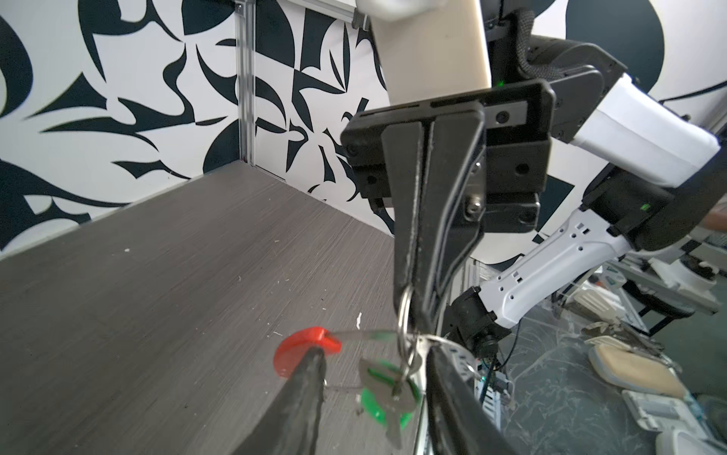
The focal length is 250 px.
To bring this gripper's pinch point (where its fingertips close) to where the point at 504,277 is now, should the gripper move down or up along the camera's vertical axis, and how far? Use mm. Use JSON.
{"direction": "down", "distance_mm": 38}

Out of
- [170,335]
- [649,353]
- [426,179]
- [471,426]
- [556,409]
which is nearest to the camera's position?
[471,426]

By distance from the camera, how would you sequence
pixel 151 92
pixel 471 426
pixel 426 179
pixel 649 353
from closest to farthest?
pixel 471 426
pixel 426 179
pixel 151 92
pixel 649 353

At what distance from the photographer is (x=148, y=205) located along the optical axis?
1.900 feet

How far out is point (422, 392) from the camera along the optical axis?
0.292 ft

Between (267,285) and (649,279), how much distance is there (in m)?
1.248

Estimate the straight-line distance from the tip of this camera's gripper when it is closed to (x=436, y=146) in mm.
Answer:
83

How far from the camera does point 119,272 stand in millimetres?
447

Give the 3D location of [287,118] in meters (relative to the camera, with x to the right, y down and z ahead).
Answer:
(-0.258, -0.279, 0.762)

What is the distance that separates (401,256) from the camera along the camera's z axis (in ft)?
0.288

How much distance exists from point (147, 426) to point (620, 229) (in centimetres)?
62.8

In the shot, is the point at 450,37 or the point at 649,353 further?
the point at 649,353

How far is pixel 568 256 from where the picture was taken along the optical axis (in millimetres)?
349

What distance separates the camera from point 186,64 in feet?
1.944

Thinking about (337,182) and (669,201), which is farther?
(337,182)

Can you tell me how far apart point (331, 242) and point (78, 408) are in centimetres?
45.3

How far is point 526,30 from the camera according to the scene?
0.168m

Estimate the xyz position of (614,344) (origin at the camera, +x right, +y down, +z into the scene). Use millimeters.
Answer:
(543, 269, 571)

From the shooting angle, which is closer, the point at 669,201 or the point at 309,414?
the point at 309,414

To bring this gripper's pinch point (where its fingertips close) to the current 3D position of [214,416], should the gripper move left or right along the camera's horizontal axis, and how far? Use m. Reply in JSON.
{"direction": "left", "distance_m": 0.211}

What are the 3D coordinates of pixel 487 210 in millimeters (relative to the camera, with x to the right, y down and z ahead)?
(61, -4, 135)

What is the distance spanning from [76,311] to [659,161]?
769 mm

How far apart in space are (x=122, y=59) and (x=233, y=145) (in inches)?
13.02

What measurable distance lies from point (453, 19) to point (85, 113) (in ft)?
2.236

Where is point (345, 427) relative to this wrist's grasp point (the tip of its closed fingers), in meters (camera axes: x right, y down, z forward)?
(-0.040, 0.233, 0.274)

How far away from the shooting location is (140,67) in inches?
20.36

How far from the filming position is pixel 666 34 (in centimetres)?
42.8
